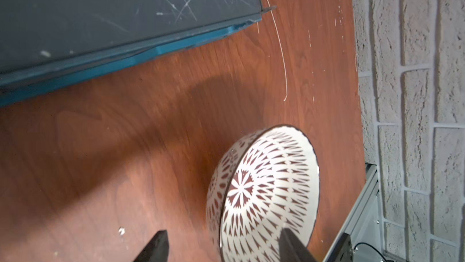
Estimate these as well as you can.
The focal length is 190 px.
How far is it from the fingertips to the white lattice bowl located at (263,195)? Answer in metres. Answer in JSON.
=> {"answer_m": 0.099}
